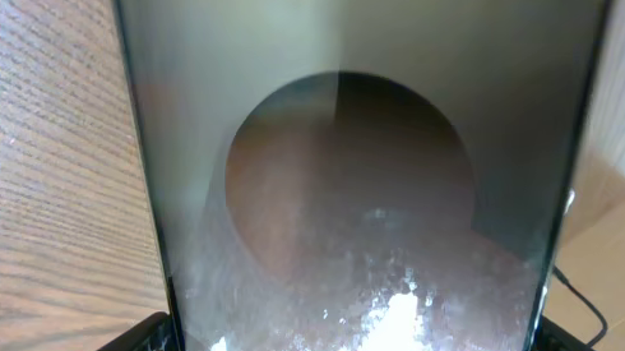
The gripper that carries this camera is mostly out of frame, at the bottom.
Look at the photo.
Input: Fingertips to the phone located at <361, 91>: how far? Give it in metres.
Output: about 0.056 m
